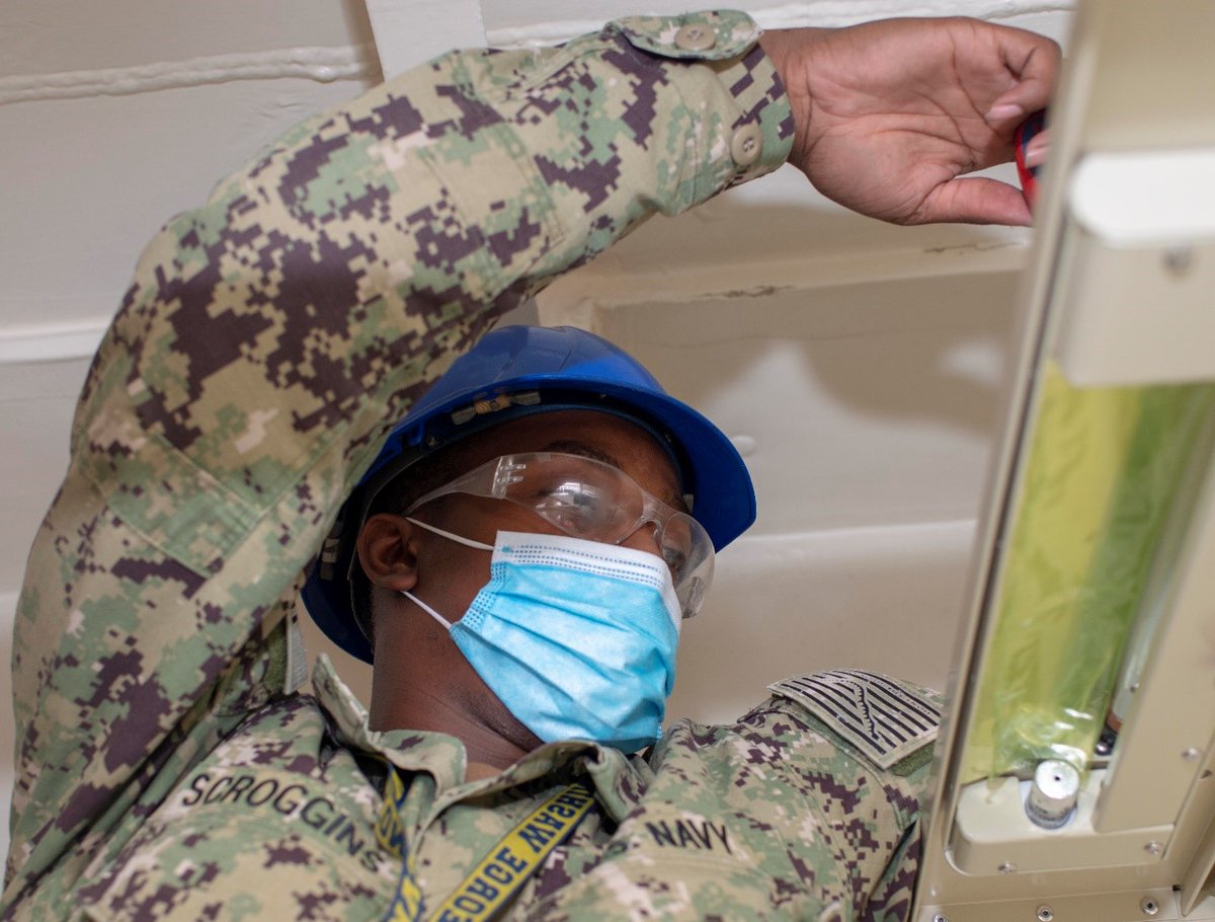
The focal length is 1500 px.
Let's figure out how wide the blue hard hat at (512, 395) is. In cm, please. Roughly is fine. Return JSON.
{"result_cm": 23}
Estimate the actual length of the blue surgical mask at (573, 636). In cm, please. Roughly is fine. Return JSON.
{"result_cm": 19}
How much is the distance from the blue surgical mask at (573, 636) to the clear safety glasses at (595, 510) (cm)? Roughly is fine. Return JSON.
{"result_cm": 8}
